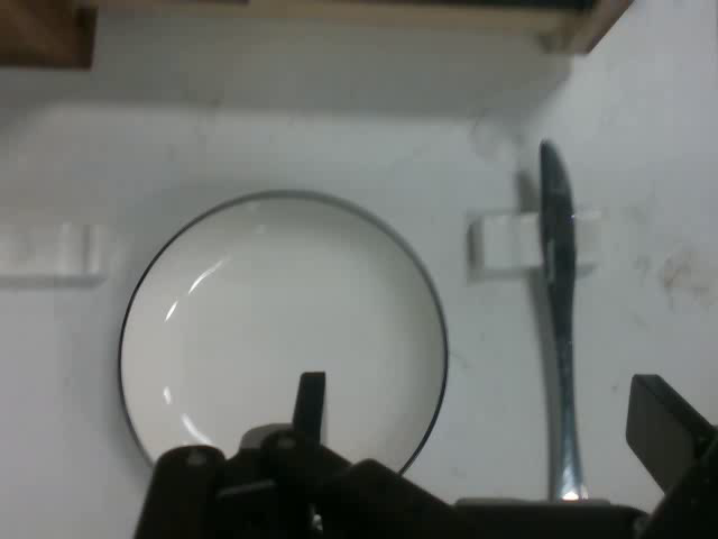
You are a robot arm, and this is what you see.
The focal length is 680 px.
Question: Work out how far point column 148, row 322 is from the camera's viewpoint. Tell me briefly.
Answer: Around 399 mm.

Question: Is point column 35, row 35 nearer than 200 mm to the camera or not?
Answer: nope

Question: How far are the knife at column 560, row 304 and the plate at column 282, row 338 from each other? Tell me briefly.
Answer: Just about 167 mm.

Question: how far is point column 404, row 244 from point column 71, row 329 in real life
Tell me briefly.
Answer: Roughly 206 mm in a straight line.

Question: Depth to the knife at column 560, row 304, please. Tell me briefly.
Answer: Somewhere near 403 mm.

